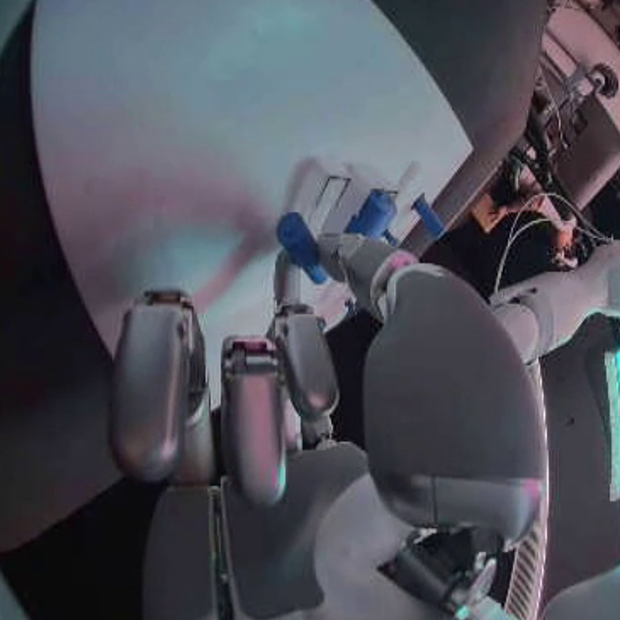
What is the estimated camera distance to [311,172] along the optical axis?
11.0 centimetres

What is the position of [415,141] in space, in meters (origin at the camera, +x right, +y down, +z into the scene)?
(0.077, -0.104, 0.144)

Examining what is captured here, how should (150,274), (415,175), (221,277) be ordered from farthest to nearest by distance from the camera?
(415,175)
(221,277)
(150,274)

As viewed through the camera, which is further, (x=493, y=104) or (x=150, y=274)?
(x=493, y=104)

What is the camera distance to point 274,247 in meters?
0.142

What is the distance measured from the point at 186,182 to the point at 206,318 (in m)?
0.089

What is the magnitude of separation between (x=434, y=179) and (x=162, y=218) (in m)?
0.261

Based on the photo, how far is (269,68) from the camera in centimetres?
6.1

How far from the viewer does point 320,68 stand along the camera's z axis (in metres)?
0.070

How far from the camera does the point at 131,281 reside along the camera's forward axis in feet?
0.279

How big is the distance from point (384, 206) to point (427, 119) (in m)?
0.070

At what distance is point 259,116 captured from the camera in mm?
73

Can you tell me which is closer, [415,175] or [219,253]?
[219,253]

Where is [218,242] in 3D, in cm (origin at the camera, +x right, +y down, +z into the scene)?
(-4.6, -2.7, 10.8)

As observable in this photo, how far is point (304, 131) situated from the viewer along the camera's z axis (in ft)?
0.297

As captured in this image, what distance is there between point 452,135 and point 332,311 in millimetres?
267

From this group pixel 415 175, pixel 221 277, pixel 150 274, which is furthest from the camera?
pixel 415 175

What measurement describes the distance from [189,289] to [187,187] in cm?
5.3

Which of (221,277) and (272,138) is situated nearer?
(272,138)

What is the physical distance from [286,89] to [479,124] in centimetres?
26.4

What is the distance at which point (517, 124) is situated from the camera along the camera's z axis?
0.276 meters

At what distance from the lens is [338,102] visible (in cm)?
8.7

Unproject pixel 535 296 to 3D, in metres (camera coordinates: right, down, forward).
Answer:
(0.355, -0.019, 0.248)
